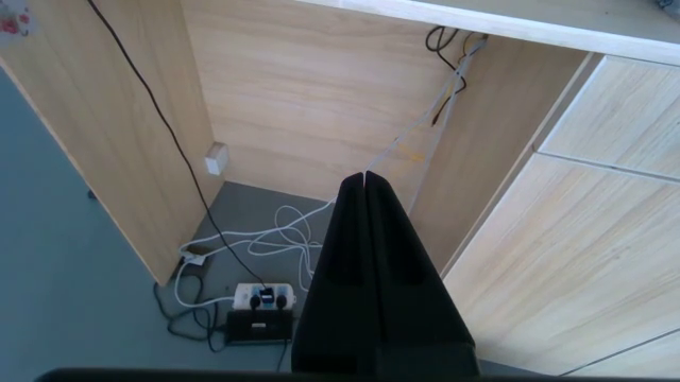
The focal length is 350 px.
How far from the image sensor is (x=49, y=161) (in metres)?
1.348

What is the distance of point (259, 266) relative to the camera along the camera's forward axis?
115.5 cm

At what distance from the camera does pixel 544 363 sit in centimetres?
95.3

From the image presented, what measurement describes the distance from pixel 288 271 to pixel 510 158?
827mm

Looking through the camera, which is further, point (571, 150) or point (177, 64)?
point (177, 64)

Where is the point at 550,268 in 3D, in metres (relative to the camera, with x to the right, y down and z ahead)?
(0.351, 0.119, 0.609)

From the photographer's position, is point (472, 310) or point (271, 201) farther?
point (271, 201)

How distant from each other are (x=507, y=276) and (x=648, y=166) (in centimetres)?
29.9

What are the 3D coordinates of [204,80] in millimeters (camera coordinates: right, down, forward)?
(-400, -340, 1004)

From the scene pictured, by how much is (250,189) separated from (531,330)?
99.1 cm

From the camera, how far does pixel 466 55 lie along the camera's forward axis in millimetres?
815

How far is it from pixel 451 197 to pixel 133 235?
75.5cm

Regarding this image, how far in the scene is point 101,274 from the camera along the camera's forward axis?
3.609 ft

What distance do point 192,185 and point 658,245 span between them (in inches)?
43.22

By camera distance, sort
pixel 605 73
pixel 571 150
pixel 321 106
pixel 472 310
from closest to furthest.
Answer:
1. pixel 605 73
2. pixel 571 150
3. pixel 472 310
4. pixel 321 106

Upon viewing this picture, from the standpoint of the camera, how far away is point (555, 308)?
0.719 metres

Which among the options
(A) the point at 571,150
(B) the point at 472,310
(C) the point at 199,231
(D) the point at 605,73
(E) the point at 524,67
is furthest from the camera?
(C) the point at 199,231

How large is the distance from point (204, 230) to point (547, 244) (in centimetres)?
102.9

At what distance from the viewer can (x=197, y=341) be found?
3.293 feet

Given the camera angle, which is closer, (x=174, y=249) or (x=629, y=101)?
(x=629, y=101)

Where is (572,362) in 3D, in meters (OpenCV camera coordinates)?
(0.580, 0.417, 0.918)

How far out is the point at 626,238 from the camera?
1.694 feet

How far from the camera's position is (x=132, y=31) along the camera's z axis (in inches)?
27.52
